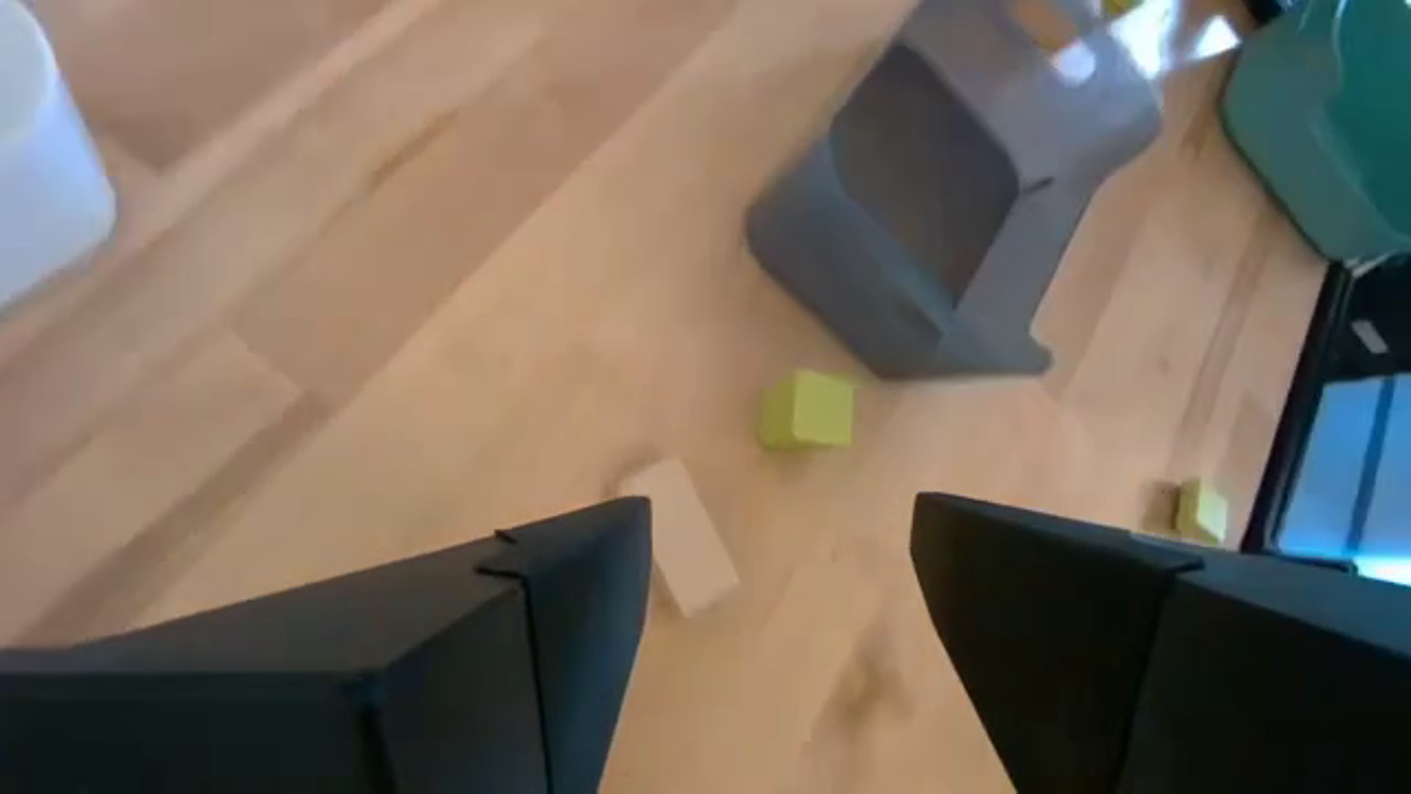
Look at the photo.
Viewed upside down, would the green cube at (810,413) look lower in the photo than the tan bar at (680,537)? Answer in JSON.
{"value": "yes"}
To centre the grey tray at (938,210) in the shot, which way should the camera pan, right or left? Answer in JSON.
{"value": "right"}
